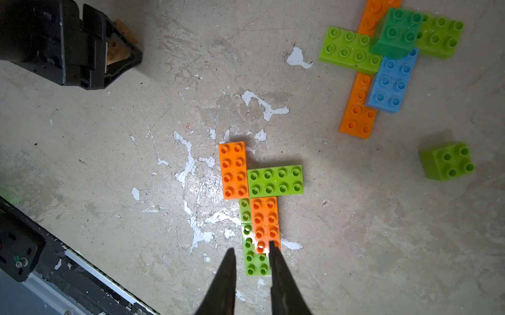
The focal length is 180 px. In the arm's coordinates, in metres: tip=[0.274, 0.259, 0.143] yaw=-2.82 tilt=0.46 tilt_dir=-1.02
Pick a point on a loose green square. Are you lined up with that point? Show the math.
Loose green square: pixel (447, 160)
Going straight down, the gripper lands at: (263, 201)
Gap right in the image ≈ 0.188 m
Gap up in the image ≈ 0.047 m
Image right, in the arm's axes = (cos(yaw), sin(yaw)) = (cos(-2.82), sin(-2.82)) = (-0.949, -0.316)
Image up, in the arm's axes = (-sin(yaw), cos(yaw)) = (0.316, -0.949)
Move = gap right × image right + gap up × image up = 0.188 × (-0.949, -0.316) + 0.047 × (0.316, -0.949) = (-0.164, -0.104) m
New position = tip + move = (0.274, 0.259) + (-0.164, -0.104) = (0.110, 0.155) m
Length of the move = √((-0.164)² + (-0.104)²) = 0.194 m
Lined up (within 0.02 m)? 0.194 ≥ 0.02, so no
